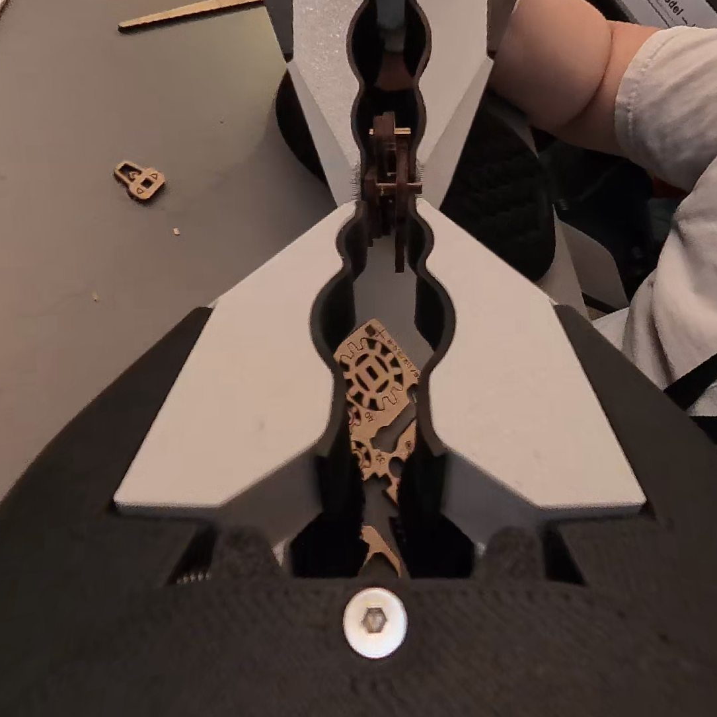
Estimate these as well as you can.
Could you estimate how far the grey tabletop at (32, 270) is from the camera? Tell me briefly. Around 17.0 centimeters.
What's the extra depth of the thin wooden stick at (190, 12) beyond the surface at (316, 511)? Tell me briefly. 15.3 centimeters farther.
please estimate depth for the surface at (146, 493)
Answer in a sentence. The camera is 7.2 centimeters from the surface at (146, 493).
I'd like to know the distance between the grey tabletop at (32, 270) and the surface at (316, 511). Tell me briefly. Roughly 13.8 centimeters.
